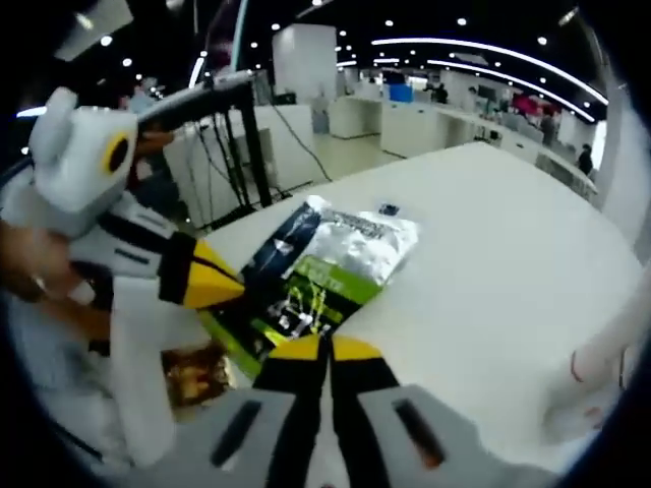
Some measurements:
Report the depth value at the spot at pixel (440, 349).

12.2 cm.

From the camera, how far is the spot at pixel (471, 321)?

13.3 cm.

How long would a straight line from the spot at pixel (235, 256) to the spot at pixel (440, 349) be?

20.2 cm.

